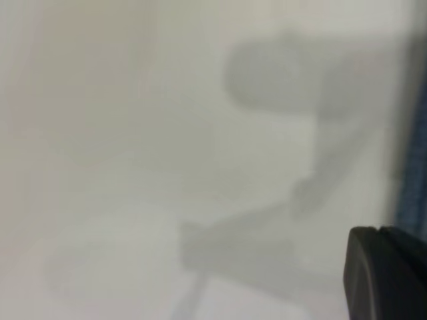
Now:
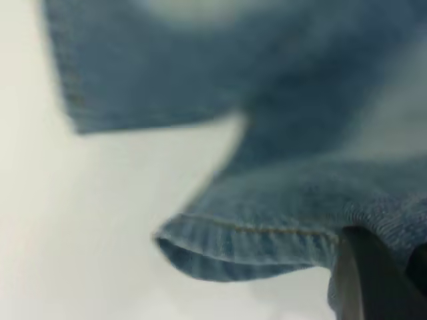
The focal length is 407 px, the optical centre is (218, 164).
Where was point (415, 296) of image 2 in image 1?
on the gripper
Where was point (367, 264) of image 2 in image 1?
on the gripper
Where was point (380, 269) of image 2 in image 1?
on the gripper
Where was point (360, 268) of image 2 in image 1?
on the gripper
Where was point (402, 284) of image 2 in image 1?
on the gripper
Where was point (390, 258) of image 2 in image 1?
on the gripper
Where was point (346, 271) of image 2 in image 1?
on the gripper
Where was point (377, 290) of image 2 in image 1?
on the gripper
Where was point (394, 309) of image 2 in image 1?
on the gripper
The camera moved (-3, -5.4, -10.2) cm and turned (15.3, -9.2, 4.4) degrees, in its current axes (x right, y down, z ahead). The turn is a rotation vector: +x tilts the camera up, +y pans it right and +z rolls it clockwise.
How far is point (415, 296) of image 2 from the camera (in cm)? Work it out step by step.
Same point in image 1: it moves with the camera, so can't triangulate
Estimated depth: about 9.3 cm
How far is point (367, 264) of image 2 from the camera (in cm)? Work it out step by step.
Same point in image 1: it moves with the camera, so can't triangulate
Estimated depth: about 10.3 cm
